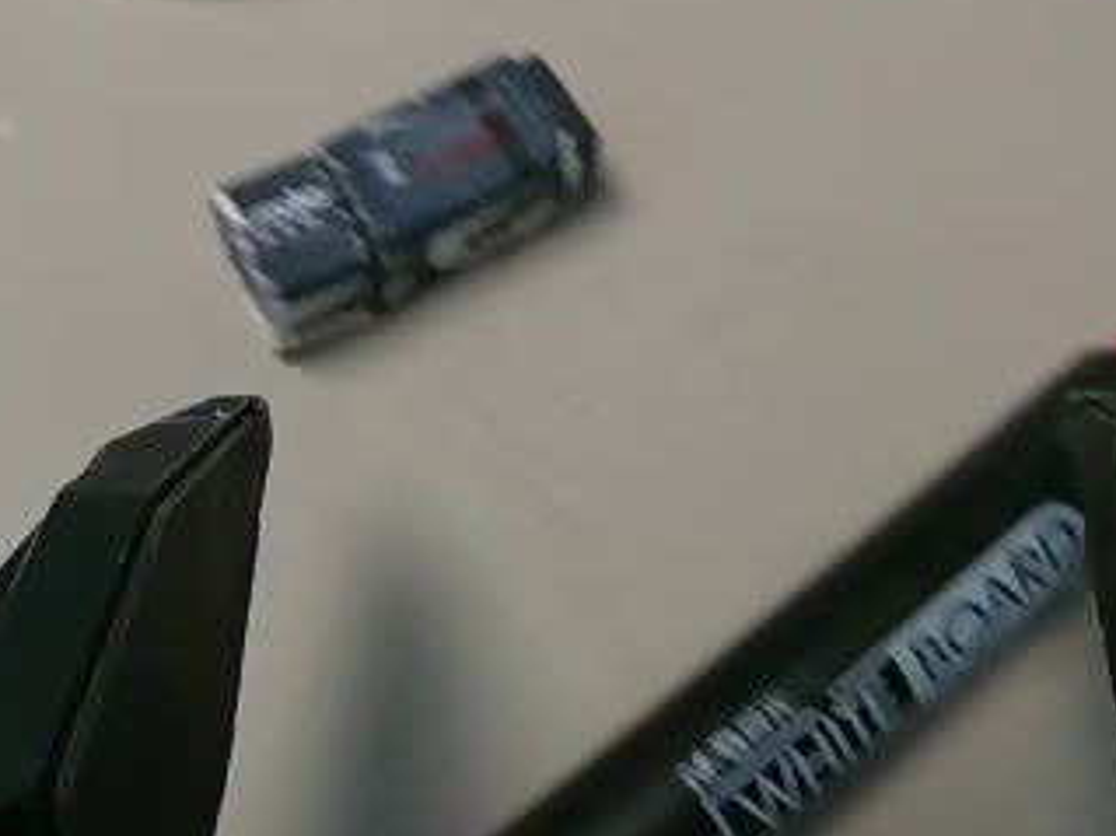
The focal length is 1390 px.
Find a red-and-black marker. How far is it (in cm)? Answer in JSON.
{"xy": [732, 767], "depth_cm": 13.3}
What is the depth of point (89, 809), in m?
0.080
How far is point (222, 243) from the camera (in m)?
0.165
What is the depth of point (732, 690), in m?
0.137
